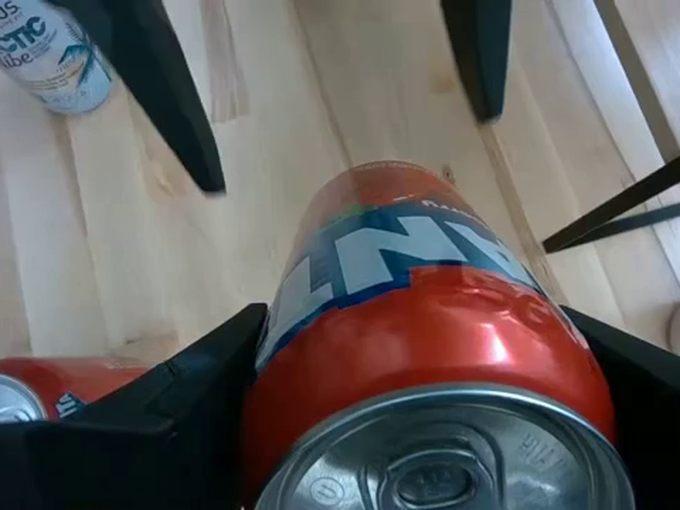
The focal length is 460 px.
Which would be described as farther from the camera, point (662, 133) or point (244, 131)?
point (244, 131)

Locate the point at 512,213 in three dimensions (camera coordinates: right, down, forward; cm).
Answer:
(13.1, -3.2, 33.9)

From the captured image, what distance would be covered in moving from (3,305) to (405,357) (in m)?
0.351

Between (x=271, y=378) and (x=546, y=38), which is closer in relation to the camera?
(x=271, y=378)

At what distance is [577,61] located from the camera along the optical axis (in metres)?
0.368

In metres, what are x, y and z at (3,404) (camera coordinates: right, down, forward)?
(-0.132, 0.059, 0.193)

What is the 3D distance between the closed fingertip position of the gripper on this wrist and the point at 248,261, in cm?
23.6

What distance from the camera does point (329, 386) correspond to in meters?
0.057

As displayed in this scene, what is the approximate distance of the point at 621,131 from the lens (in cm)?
35.5

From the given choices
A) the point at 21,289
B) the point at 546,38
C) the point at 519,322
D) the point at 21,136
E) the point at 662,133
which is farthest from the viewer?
the point at 546,38

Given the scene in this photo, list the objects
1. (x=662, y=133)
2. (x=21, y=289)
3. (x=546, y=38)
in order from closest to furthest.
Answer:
(x=662, y=133), (x=21, y=289), (x=546, y=38)

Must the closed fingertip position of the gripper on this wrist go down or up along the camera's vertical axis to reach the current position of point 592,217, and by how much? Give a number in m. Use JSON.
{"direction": "up", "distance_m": 0.040}

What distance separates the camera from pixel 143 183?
1.117 ft

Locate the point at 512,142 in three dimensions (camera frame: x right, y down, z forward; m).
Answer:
(0.136, -0.089, 0.351)

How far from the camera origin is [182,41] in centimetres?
36.5

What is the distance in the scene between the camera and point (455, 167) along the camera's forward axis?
34.6 centimetres

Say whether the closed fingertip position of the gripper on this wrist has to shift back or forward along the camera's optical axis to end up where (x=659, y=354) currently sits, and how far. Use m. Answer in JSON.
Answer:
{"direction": "back", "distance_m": 0.034}

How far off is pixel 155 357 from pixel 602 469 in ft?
0.991

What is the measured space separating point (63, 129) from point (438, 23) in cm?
30.1

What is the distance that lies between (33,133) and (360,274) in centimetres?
36.8

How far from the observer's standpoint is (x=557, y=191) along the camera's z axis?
34.3 centimetres

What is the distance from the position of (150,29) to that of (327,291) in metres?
0.077

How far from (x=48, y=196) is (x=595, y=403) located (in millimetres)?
370

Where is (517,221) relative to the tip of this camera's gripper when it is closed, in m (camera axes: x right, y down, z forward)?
(0.115, -0.043, 0.229)

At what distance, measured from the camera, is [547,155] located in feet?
1.146

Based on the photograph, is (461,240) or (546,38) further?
(546,38)

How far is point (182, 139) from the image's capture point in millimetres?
111
